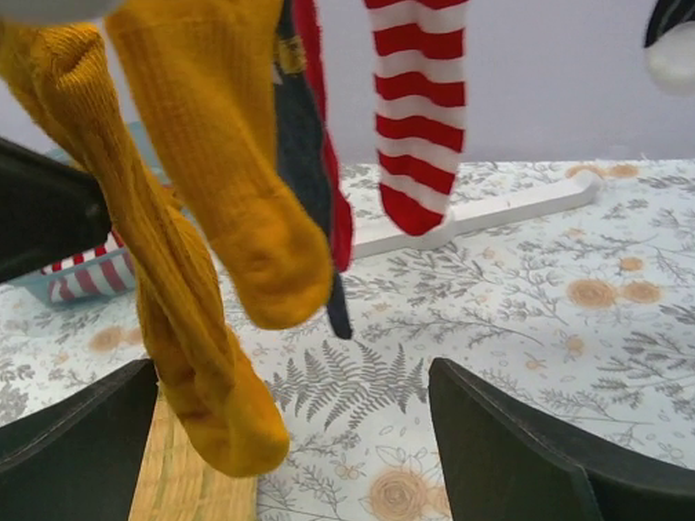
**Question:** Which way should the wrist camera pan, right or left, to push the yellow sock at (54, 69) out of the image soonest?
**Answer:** right

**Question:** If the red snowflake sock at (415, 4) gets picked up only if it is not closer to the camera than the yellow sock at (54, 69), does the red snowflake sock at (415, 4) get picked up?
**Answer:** yes

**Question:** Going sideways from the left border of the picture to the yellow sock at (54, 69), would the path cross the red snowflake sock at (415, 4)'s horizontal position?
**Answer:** no

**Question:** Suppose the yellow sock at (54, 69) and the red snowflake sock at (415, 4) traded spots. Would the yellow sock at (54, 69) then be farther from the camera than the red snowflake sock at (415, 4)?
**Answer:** yes

